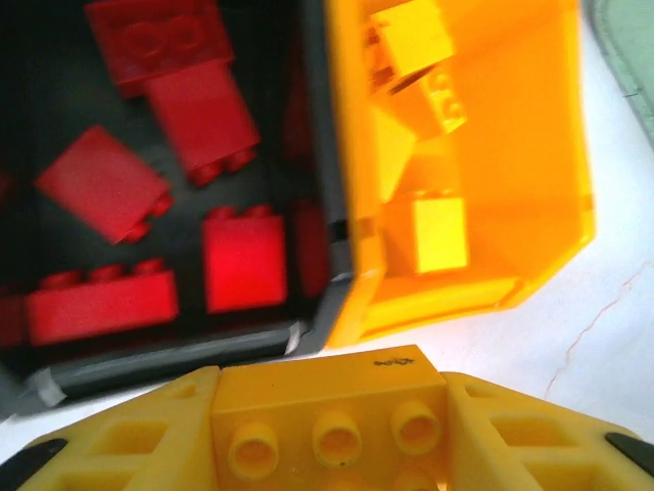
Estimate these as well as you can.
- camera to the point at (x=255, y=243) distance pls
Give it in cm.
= 17.2
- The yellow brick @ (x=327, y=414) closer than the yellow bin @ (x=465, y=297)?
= Yep.
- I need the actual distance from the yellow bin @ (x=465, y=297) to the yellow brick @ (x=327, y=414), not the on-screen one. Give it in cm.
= 14.5
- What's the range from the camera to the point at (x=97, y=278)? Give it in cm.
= 15.3
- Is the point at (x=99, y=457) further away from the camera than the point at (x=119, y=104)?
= Nope.
